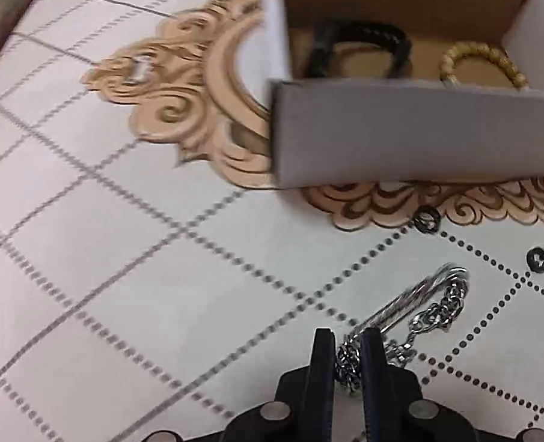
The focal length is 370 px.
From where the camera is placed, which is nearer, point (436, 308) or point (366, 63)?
point (436, 308)

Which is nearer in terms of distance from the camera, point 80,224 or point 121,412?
point 121,412

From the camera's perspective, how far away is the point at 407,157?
0.147 m

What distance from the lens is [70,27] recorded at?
0.222m

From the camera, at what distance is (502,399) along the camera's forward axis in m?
0.127

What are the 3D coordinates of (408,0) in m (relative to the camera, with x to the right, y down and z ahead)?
(0.076, -0.138, 0.186)

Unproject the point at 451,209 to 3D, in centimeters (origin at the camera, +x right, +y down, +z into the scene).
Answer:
(8.6, -0.6, 16.3)

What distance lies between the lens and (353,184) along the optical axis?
168 mm

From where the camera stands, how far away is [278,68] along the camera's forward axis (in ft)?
0.341

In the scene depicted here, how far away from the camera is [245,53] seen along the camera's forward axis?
20.3 cm

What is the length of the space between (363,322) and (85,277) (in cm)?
12.5

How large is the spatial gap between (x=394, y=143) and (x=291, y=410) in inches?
4.07

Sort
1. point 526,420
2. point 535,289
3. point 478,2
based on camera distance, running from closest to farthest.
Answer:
point 526,420 → point 535,289 → point 478,2

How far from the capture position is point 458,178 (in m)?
0.167

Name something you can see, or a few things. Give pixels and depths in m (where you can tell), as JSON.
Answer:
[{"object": "thick silver chain", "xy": [426, 306]}, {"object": "open white cardboard box", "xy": [432, 135], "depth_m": 0.130}, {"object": "black bracelet", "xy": [360, 45]}, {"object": "wooden bead bracelet", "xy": [483, 66]}]

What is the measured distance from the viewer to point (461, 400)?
0.129m

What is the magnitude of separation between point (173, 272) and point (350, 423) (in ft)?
0.315

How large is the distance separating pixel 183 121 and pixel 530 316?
200 mm
